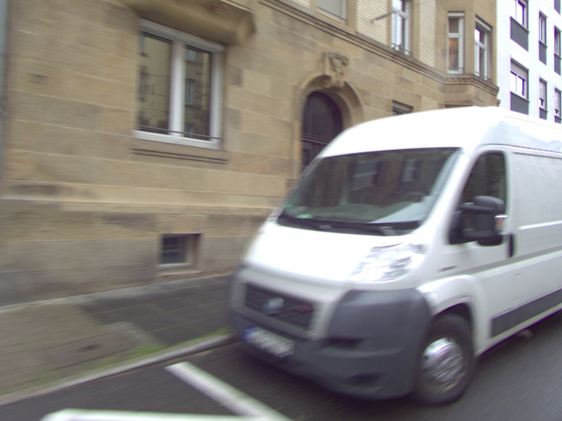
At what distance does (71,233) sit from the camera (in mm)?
5864

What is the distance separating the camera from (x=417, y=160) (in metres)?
4.06

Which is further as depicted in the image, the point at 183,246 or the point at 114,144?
the point at 183,246

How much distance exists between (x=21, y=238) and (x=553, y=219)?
6267mm

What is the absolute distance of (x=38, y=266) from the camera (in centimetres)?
558

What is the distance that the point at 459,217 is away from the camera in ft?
10.8

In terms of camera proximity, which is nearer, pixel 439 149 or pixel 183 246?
pixel 439 149

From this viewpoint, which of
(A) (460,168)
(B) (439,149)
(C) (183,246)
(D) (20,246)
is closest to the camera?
(A) (460,168)

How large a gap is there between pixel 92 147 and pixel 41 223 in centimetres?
124

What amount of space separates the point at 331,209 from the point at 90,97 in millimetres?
4069

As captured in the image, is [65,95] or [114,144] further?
[114,144]

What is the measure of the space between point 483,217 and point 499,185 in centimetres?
104

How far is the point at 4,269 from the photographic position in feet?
17.4

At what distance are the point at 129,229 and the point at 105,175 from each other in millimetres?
867

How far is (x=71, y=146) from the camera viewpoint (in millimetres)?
5880

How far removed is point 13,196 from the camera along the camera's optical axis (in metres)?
5.41

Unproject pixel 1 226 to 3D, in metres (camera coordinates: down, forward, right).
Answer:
(0.20, 5.28, -3.55)

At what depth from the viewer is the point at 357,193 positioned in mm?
5364

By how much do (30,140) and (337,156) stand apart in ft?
13.4

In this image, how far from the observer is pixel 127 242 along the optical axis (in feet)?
21.1

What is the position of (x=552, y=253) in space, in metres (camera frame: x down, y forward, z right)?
(0.42, 4.52, 2.77)

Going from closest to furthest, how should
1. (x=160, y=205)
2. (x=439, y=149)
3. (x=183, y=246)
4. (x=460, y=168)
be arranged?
(x=460, y=168), (x=439, y=149), (x=160, y=205), (x=183, y=246)

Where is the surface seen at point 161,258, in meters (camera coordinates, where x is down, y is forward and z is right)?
(0.78, 7.22, -2.03)
